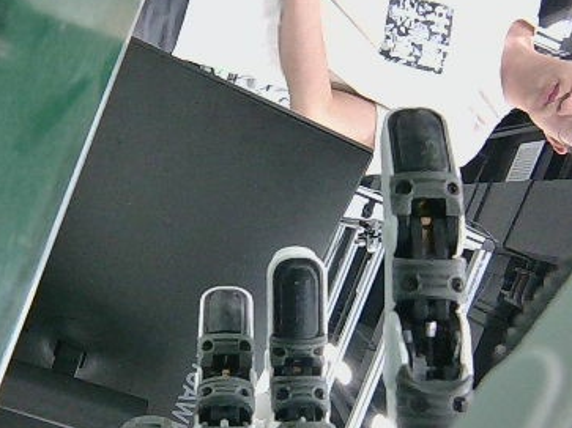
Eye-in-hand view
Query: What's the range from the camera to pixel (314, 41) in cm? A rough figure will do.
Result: 121
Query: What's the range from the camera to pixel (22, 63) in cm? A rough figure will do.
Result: 11
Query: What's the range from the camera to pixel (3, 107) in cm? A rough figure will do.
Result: 11
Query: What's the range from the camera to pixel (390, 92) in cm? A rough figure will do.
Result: 135
